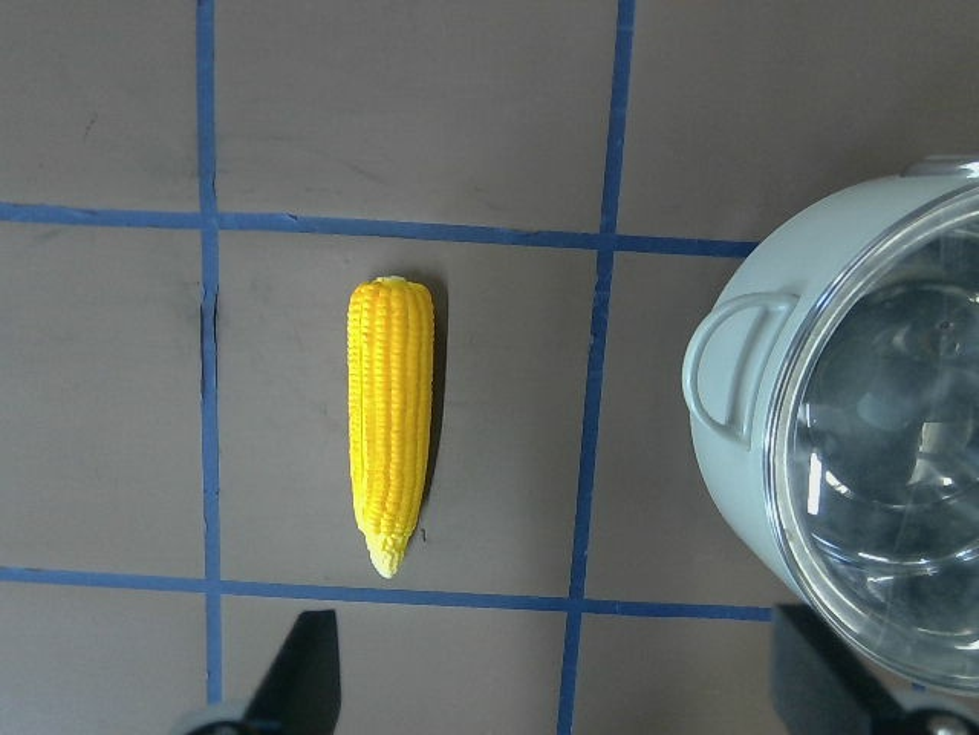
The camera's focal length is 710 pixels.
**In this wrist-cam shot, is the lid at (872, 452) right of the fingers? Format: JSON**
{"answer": true}

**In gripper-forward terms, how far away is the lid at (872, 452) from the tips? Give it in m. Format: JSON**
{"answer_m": 0.227}

